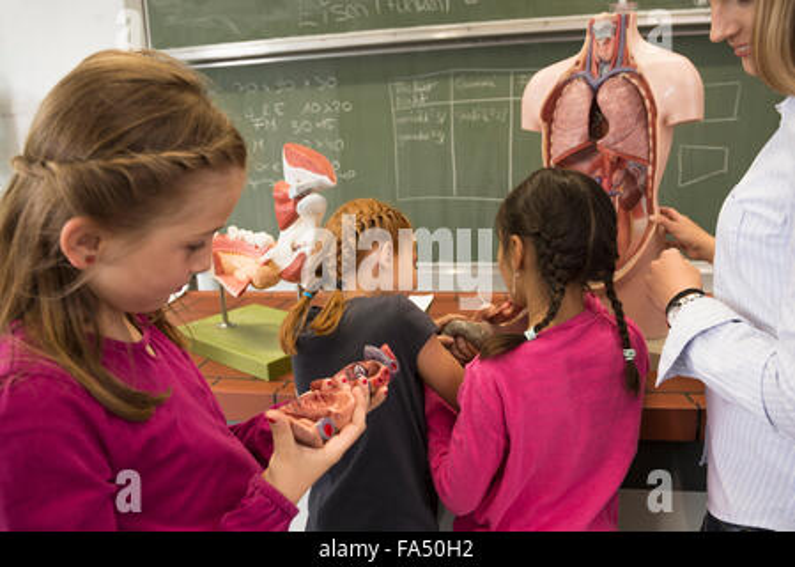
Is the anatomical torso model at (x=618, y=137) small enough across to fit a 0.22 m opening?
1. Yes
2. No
2
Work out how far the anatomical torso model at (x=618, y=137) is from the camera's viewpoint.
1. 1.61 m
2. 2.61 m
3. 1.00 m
1
